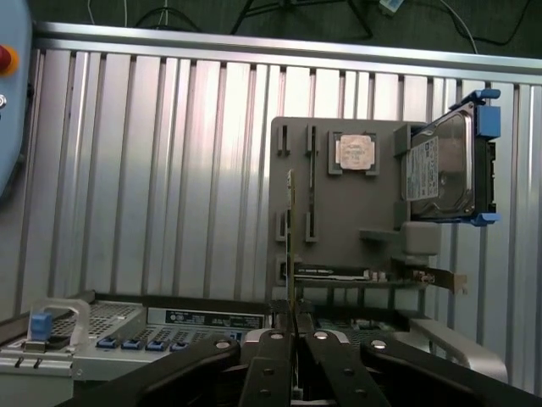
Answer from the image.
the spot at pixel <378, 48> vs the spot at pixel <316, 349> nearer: The spot at pixel <316, 349>
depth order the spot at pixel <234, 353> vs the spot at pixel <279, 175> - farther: The spot at pixel <279, 175>
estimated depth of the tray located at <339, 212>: 43cm
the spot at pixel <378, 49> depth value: 45cm
